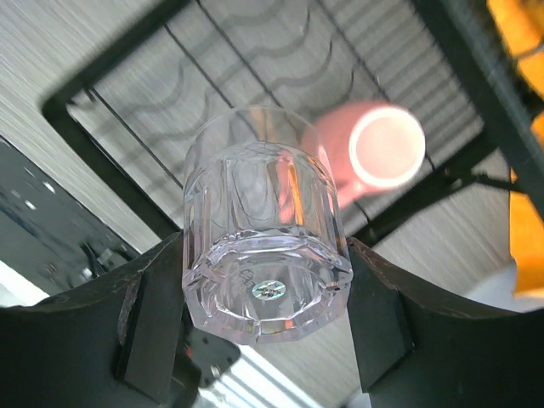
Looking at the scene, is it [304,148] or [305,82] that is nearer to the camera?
[304,148]

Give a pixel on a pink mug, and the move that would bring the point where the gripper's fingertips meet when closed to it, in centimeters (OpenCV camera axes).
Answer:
(380, 150), offset (8.1, -5.7, 9.4)

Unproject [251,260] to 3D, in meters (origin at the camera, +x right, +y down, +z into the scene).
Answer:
(-0.007, 0.019, 0.112)

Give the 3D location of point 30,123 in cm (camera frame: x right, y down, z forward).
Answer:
(-24.4, -8.0, 33.1)

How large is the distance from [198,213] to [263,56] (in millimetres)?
243

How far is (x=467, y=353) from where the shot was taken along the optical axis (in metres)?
0.052

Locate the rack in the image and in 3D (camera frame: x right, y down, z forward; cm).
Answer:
(127, 76), at (-14.1, -12.2, 32.0)

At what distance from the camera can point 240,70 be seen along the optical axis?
0.324 metres

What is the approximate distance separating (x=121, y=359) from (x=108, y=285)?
0.78 inches

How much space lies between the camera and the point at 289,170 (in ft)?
0.446

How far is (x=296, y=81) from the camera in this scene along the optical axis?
1.081 feet

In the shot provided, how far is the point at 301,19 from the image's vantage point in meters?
0.318

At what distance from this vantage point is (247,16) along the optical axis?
0.314 meters

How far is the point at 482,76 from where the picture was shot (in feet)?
0.382

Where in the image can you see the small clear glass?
(265, 246)

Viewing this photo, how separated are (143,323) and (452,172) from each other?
31.8cm

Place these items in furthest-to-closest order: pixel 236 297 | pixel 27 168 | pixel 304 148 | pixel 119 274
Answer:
pixel 27 168 → pixel 304 148 → pixel 236 297 → pixel 119 274

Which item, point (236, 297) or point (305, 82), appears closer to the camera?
point (236, 297)

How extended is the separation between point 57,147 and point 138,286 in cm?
32.1

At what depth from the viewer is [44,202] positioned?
347mm
